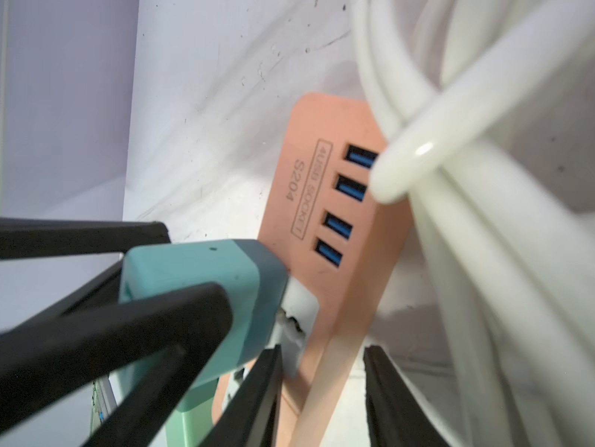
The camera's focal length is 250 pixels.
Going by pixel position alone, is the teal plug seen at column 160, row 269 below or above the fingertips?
above

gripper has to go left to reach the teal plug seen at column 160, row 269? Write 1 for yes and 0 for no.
1

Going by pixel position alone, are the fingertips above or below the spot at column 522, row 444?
above

